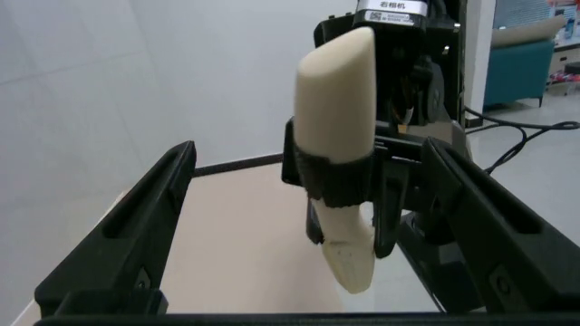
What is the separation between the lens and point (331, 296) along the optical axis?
0.481 metres

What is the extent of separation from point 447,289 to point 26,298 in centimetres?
79.2

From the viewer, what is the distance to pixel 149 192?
0.097 meters

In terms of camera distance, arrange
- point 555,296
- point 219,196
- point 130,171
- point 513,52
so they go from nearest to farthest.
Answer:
point 555,296, point 219,196, point 130,171, point 513,52

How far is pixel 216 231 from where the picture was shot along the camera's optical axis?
2.324ft

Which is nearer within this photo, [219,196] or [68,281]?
[68,281]

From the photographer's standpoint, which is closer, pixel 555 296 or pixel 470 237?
pixel 555 296

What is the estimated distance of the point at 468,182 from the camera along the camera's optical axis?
9.8 centimetres

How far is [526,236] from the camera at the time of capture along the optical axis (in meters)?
0.076

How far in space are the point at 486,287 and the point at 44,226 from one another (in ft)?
2.857

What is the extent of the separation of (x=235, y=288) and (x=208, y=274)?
0.244 feet

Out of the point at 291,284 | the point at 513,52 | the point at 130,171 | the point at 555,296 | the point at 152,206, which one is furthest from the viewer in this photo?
the point at 513,52

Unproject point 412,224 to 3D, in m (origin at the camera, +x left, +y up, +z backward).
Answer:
(-0.227, -0.105, -0.539)

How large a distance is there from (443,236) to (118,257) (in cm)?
50.4

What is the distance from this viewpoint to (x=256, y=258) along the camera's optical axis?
1.945 feet

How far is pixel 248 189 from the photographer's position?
872 millimetres

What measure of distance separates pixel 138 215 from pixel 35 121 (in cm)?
86.9

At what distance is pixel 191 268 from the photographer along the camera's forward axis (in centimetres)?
60.3

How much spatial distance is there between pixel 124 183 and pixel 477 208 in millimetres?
1166

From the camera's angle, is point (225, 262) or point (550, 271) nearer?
point (550, 271)

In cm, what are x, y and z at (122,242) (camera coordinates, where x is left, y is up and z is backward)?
(4.3, -2.0, -7.7)

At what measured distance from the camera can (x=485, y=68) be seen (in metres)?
2.285

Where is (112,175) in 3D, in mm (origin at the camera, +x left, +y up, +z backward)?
(600, -29, -1002)
